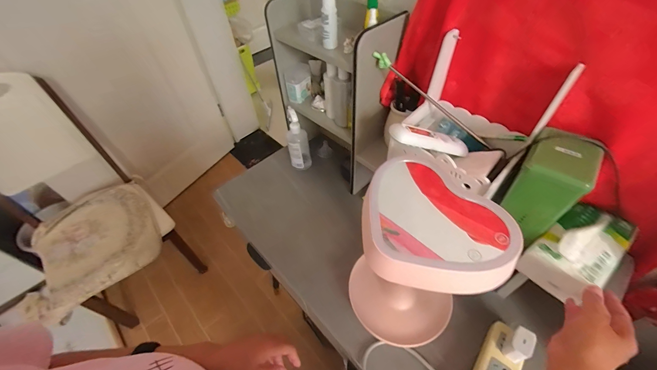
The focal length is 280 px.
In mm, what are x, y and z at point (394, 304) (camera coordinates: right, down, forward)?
(126, 227, 529)

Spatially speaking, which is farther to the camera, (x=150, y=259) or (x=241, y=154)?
(x=241, y=154)

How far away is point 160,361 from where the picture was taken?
0.265 metres

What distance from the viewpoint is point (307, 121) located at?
83.7 centimetres

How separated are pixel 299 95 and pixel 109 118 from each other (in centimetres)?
115.3

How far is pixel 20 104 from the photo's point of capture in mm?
951

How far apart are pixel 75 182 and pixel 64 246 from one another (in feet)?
0.880

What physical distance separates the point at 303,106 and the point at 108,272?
930 millimetres

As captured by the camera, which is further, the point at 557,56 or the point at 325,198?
the point at 325,198

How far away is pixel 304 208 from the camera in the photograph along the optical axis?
80.4cm

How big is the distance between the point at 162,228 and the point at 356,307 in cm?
92.6

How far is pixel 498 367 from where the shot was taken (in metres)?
0.452

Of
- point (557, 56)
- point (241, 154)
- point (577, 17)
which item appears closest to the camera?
point (577, 17)

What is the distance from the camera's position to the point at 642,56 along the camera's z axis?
0.300 m

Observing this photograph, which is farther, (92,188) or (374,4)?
(92,188)

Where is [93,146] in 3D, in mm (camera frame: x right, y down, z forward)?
(-968, -157, 1145)

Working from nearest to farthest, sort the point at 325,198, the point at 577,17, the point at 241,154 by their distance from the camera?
the point at 577,17, the point at 325,198, the point at 241,154

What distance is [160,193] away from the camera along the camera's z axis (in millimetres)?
1593

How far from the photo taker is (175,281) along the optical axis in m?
1.395

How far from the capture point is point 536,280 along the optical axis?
41.7 cm

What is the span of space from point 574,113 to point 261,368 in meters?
0.574

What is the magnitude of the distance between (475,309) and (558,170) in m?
0.315

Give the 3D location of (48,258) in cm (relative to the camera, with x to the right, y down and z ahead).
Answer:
(-107.4, 28.0, 106.5)
